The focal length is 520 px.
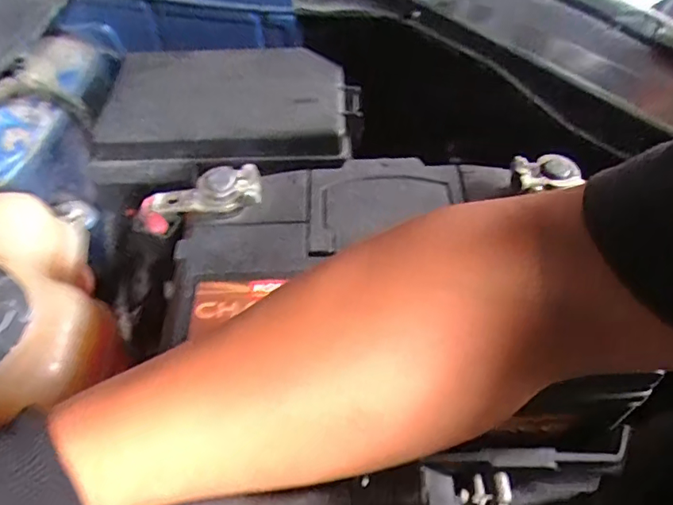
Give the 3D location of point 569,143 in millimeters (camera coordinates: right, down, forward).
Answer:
(196, -92, 439)

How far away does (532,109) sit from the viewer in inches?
17.82

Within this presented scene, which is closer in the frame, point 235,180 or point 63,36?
point 235,180

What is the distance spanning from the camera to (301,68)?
1.553 ft

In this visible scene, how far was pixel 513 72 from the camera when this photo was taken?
438 mm

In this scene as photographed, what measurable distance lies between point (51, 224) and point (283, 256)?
19.0 centimetres

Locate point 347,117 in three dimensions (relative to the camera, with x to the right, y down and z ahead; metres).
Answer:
(0.009, -0.111, 0.429)

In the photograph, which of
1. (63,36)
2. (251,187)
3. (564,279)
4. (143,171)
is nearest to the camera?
(564,279)

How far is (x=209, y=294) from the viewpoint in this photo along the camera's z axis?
289mm

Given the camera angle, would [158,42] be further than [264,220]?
Yes

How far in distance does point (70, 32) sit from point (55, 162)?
14.3 centimetres

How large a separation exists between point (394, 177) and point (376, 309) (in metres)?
0.162

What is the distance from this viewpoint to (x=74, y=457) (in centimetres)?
18.6

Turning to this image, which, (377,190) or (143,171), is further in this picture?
(143,171)

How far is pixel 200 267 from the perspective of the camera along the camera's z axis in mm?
302

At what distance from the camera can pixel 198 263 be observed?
305mm

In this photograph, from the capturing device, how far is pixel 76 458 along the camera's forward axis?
18.6 cm

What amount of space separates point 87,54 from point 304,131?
0.762 ft

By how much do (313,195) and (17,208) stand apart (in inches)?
8.15

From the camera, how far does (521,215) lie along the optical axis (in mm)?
213

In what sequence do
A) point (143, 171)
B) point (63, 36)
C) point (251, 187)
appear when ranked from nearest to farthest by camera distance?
point (251, 187)
point (143, 171)
point (63, 36)

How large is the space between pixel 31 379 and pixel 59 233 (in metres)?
0.128

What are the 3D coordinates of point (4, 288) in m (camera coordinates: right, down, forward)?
(-0.182, 0.020, 0.285)
